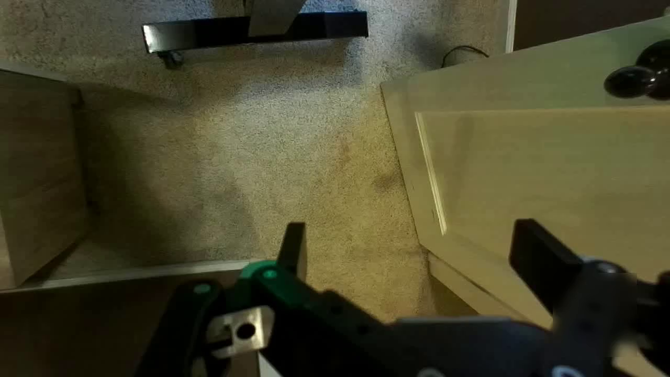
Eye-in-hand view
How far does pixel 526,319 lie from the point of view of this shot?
90.3 centimetres
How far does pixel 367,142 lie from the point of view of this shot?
131.7 centimetres
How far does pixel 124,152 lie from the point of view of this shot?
114.6 centimetres
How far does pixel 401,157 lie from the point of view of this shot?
133.0 centimetres
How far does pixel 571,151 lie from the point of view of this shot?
63.5 centimetres
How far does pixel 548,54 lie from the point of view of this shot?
61.6 centimetres
